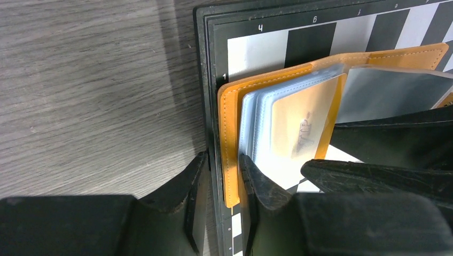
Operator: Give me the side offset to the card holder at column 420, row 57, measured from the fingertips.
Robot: It comes to 5.2in to the right.
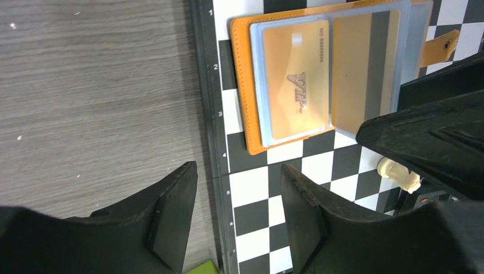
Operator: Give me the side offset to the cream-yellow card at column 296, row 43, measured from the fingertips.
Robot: It comes to 1.7in to the right.
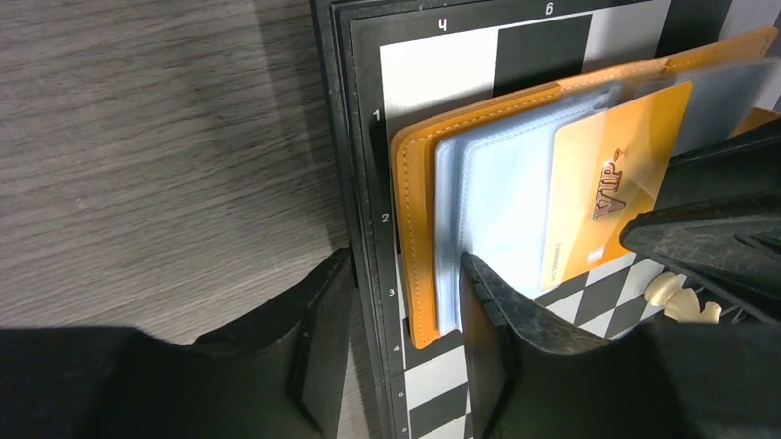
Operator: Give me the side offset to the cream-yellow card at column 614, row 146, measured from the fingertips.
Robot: It comes to 2.9in to the right.
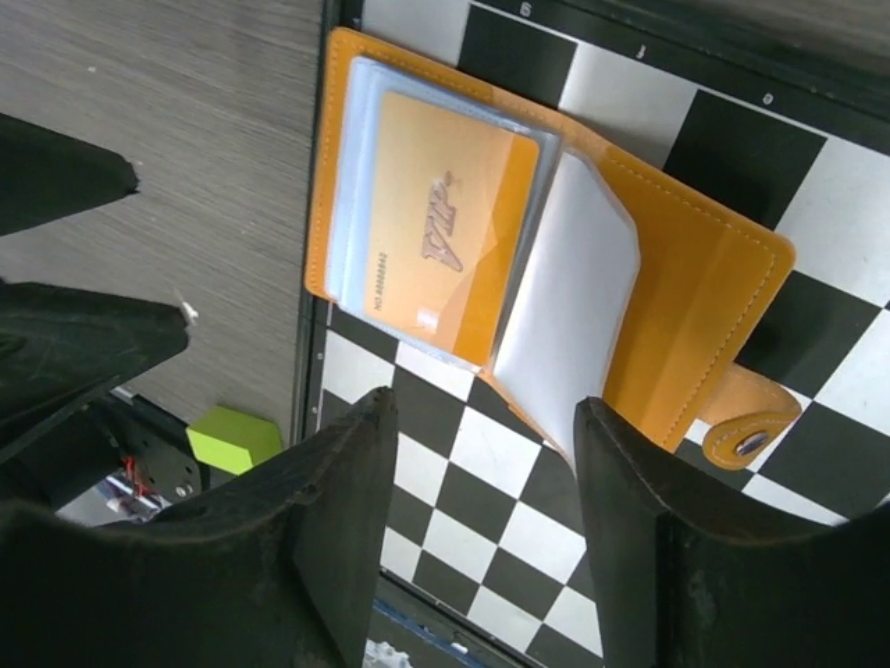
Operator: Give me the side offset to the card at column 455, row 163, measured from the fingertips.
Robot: It comes to 0.4in to the left.
